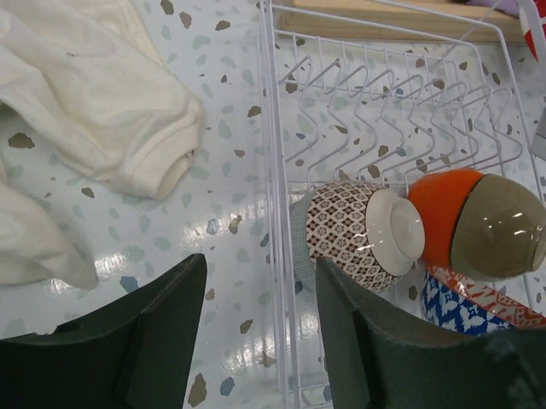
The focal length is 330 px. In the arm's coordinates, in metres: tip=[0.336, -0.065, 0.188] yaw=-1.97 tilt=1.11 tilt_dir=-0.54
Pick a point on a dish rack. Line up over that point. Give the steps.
Dish rack: pixel (387, 114)
Going straight down, the gripper lands at: (218, 277)
Gap right in the image: about 0.201 m
Gap up in the image: about 0.200 m
Image right, in the arm's axes = (cos(yaw), sin(yaw)) = (cos(-1.97), sin(-1.97)) = (-0.389, -0.921)
Image up, in the arm's axes = (-sin(yaw), cos(yaw)) = (0.921, -0.389)
Move = gap right * image right + gap up * image up = 0.201 * (-0.389, -0.921) + 0.200 * (0.921, -0.389) = (0.106, -0.263) m
Goal = tip + move = (0.336, -0.065) + (0.106, -0.263) = (0.442, -0.328) m
Length of the move = sqrt(0.106^2 + (-0.263)^2) = 0.284 m
Lined up before the move (within 0.02 m)? 0.284 >= 0.02, so no
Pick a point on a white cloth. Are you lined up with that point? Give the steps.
White cloth: pixel (118, 117)
Going straight down, the gripper lands at: (218, 277)
Gap right in the image: about -0.097 m
Gap up in the image: about 0.135 m
Image right, in the arm's axes = (cos(yaw), sin(yaw)) = (cos(-1.97), sin(-1.97)) = (-0.389, -0.921)
Image up, in the arm's axes = (-sin(yaw), cos(yaw)) = (0.921, -0.389)
Move = gap right * image right + gap up * image up = -0.097 * (-0.389, -0.921) + 0.135 * (0.921, -0.389) = (0.162, 0.037) m
Goal = tip + move = (0.336, -0.065) + (0.162, 0.037) = (0.498, -0.028) m
Length of the move = sqrt(0.162^2 + 0.037^2) = 0.166 m
Lined up (within 0.02 m)? 0.166 >= 0.02, so no
